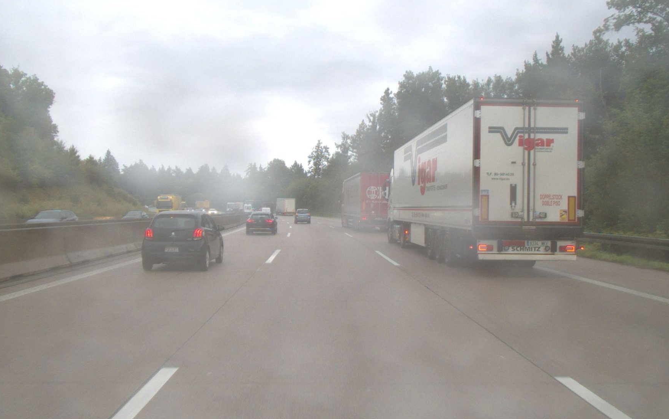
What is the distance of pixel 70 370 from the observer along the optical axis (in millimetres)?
5956

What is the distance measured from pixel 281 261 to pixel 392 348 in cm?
1203

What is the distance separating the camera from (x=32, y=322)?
8.45 m

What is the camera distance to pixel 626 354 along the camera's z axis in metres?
6.75

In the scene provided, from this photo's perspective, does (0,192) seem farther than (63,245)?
Yes

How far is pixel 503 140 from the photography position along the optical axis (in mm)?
13491

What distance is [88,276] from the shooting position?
14.2m

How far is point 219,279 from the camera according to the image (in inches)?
537

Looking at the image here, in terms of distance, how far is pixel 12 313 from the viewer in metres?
9.08

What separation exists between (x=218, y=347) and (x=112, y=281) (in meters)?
7.03

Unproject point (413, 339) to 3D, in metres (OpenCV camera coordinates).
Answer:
(0.95, 1.50, 7.46)

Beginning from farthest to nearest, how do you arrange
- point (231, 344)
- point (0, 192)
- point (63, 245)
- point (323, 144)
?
point (0, 192)
point (323, 144)
point (63, 245)
point (231, 344)

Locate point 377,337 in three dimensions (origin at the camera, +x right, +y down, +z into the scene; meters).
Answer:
(0.53, 1.48, 7.55)

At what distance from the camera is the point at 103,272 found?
50.1 ft

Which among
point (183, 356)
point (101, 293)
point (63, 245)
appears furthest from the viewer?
point (63, 245)

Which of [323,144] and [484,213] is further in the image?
[323,144]

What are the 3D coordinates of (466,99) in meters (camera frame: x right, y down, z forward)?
(2.88, -2.27, 13.44)

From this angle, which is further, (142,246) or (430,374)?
(142,246)

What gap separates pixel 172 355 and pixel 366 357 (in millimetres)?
2059

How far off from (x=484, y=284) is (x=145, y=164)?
25.7 feet

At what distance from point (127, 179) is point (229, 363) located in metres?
8.29

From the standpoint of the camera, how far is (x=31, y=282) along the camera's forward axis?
42.4ft

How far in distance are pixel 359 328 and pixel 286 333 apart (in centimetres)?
100
